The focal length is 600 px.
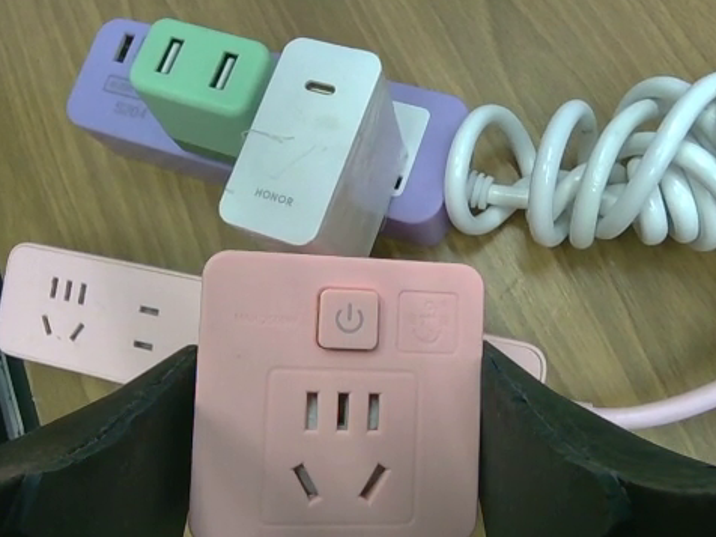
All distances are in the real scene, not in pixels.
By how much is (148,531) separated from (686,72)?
0.778 ft

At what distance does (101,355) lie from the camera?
0.696 feet

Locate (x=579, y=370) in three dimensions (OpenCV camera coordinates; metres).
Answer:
(0.079, 0.037, 0.211)

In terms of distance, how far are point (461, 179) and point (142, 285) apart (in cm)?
12.0

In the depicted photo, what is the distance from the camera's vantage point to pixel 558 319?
0.708 feet

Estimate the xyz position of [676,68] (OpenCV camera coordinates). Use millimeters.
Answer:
(122, -77, 228)

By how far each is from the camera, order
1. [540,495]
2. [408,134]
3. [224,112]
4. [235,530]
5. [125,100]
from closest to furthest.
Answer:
[540,495] → [235,530] → [224,112] → [408,134] → [125,100]

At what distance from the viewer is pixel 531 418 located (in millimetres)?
94

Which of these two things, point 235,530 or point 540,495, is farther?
point 235,530

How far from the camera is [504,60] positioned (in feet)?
0.79

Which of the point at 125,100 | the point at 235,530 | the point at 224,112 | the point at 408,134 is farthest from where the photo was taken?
the point at 125,100

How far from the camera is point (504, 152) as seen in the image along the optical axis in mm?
233

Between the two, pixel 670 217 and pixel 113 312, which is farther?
pixel 113 312

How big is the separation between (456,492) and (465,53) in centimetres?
18.6

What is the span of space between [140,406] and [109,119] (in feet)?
0.55

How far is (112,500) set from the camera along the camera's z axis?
89 millimetres

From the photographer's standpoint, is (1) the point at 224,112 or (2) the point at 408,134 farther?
(2) the point at 408,134

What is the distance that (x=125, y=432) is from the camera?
0.09 meters

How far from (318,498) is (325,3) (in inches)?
8.64

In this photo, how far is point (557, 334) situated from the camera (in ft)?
0.70

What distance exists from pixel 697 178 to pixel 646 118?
0.086ft

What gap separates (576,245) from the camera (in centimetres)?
20.0

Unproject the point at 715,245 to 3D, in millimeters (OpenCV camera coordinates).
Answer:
(112, -7, 186)
